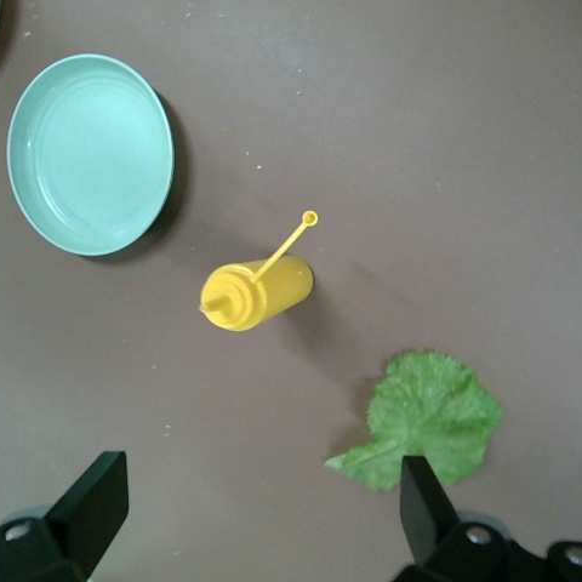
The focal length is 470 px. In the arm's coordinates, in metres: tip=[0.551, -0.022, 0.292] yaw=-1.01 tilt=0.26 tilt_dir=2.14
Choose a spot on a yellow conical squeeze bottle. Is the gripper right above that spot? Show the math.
Yellow conical squeeze bottle: at (244, 294)
Where the gripper would land: (365, 320)
Error right in the image ~ -0.065 m
Error up in the image ~ 0.042 m
Image right, in the arm's axes = (cos(yaw), sin(yaw)) = (cos(-1.01), sin(-1.01)) = (0.532, -0.847)
Image up, in the arm's axes = (-sin(yaw), cos(yaw)) = (0.847, 0.532)
Move = error right * image right + error up * image up = -0.065 * (0.532, -0.847) + 0.042 * (0.847, 0.532) = (0.001, 0.077) m
New position = tip + move = (0.551, -0.022) + (0.001, 0.077) = (0.552, 0.055) m
Length of the move = sqrt(0.001**2 + 0.077**2) = 0.077 m
Lined up (within 0.02 m)? 0.077 >= 0.02, so no
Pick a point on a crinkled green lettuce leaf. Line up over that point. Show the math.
Crinkled green lettuce leaf: at (433, 411)
Where the gripper would land: (365, 320)
Error right in the image ~ 0.064 m
Error up in the image ~ -0.081 m
Image right, in the arm's axes = (cos(yaw), sin(yaw)) = (cos(-1.01), sin(-1.01)) = (0.532, -0.847)
Image up, in the arm's axes = (-sin(yaw), cos(yaw)) = (0.847, 0.532)
Move = error right * image right + error up * image up = 0.064 * (0.532, -0.847) + (-0.081) * (0.847, 0.532) = (-0.035, -0.097) m
New position = tip + move = (0.551, -0.022) + (-0.035, -0.097) = (0.516, -0.119) m
Length of the move = sqrt((-0.035)**2 + (-0.097)**2) = 0.103 m
Lined up before the move (within 0.02 m)? 0.103 >= 0.02, so no
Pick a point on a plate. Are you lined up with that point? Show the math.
Plate: at (91, 142)
Where the gripper would land: (365, 320)
Error right in the image ~ -0.290 m
Error up in the image ~ 0.182 m
Image right, in the arm's axes = (cos(yaw), sin(yaw)) = (cos(-1.01), sin(-1.01)) = (0.532, -0.847)
Image up, in the arm's axes = (-sin(yaw), cos(yaw)) = (0.847, 0.532)
Move = error right * image right + error up * image up = -0.290 * (0.532, -0.847) + 0.182 * (0.847, 0.532) = (0.000, 0.342) m
New position = tip + move = (0.551, -0.022) + (0.000, 0.342) = (0.551, 0.320) m
Length of the move = sqrt(0.000**2 + 0.342**2) = 0.342 m
Lined up (within 0.02 m)? 0.342 >= 0.02, so no
